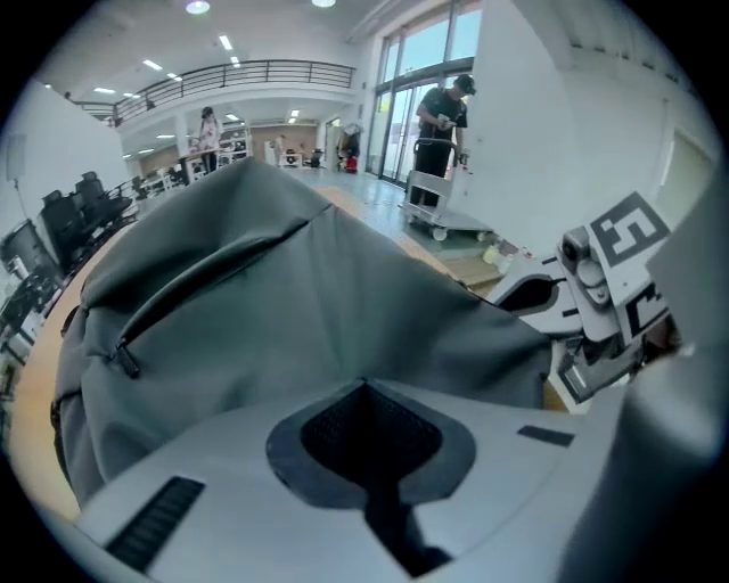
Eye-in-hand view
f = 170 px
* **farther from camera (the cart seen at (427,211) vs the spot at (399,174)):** the spot at (399,174)
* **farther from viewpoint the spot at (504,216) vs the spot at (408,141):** the spot at (408,141)
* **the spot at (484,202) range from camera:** 5.8 feet
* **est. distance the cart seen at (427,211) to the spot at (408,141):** 9.4 feet
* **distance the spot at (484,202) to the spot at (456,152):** 3.8 feet
